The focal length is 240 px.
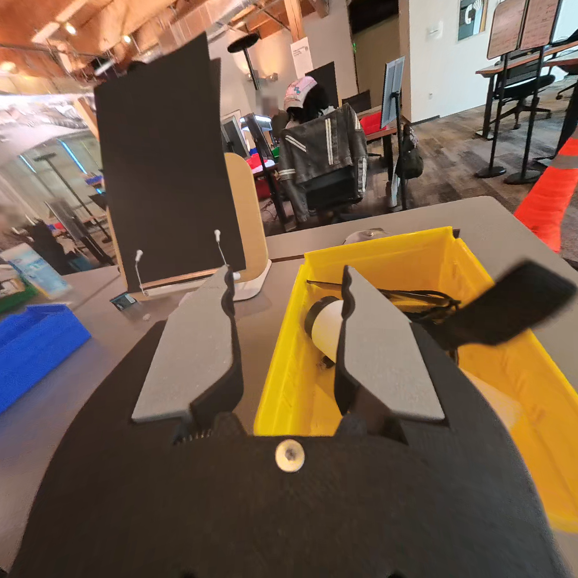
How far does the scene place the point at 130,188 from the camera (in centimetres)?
50.4

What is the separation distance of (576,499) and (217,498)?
0.784ft

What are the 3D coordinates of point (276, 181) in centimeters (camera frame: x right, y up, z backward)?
(-14.8, 129.8, -293.4)

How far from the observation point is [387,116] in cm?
150.7

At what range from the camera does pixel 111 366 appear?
49.4 cm

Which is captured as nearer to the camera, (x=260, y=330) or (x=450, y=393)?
(x=450, y=393)

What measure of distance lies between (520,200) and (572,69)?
0.976m

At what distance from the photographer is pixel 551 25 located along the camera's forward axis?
60.73 inches

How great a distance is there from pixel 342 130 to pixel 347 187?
401mm

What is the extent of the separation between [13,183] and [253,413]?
7.374 metres

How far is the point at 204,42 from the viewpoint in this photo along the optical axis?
45.6 centimetres

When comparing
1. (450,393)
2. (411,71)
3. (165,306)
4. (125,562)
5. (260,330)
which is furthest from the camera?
(411,71)

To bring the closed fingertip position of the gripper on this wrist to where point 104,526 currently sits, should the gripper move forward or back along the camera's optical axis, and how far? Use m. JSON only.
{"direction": "back", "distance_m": 0.112}

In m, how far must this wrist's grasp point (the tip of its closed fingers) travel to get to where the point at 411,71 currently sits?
6.871

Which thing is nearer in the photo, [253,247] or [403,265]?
[403,265]

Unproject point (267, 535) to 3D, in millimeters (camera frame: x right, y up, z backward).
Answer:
(-4, -40, -40)

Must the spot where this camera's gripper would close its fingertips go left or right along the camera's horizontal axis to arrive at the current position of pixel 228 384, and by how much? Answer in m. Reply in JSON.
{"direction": "left", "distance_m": 0.017}

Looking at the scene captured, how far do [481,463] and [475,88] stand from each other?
7.222 meters

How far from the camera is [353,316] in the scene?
0.308ft

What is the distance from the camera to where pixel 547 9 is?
5.062 feet

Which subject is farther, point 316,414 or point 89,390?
point 89,390

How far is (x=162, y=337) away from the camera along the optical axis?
83mm

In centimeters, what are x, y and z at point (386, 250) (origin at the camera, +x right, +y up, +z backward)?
(14.8, 5.9, -36.8)

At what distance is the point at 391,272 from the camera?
386 millimetres

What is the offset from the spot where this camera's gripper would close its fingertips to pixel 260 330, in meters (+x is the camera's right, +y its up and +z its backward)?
(-0.051, -0.090, -0.290)

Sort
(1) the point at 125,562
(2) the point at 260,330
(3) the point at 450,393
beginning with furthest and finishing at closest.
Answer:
(2) the point at 260,330
(3) the point at 450,393
(1) the point at 125,562
